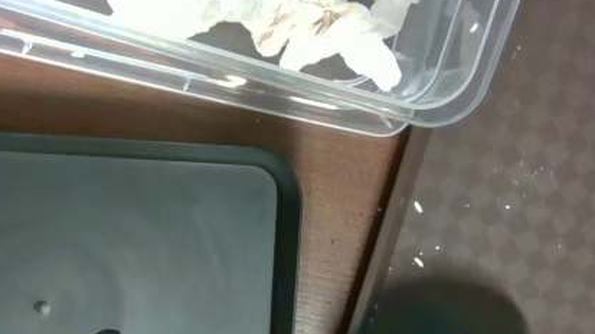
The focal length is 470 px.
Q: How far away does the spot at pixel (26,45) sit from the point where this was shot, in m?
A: 0.245 m
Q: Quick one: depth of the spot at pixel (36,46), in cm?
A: 24.6 cm
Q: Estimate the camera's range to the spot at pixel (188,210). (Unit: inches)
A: 9.9 in
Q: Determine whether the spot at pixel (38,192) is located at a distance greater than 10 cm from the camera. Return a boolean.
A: true
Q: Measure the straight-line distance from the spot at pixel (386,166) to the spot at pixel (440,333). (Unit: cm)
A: 10.1 cm
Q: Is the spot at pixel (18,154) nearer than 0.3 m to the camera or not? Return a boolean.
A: true
